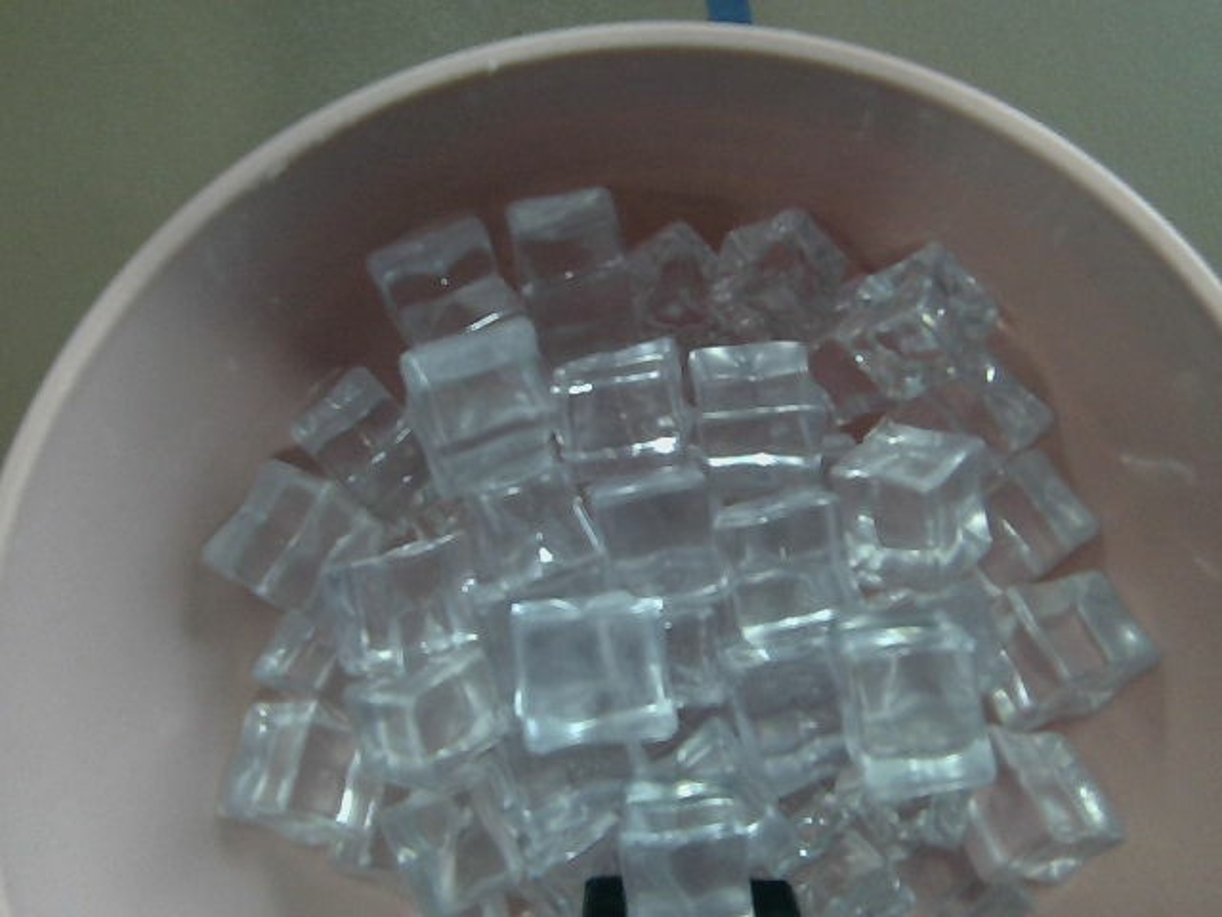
Range to the ice at (587, 654)? (Unit: m)
Answer: ~0.135 m
need width of the ice at (587, 654)
(Unit: m)
Answer: ~0.022 m
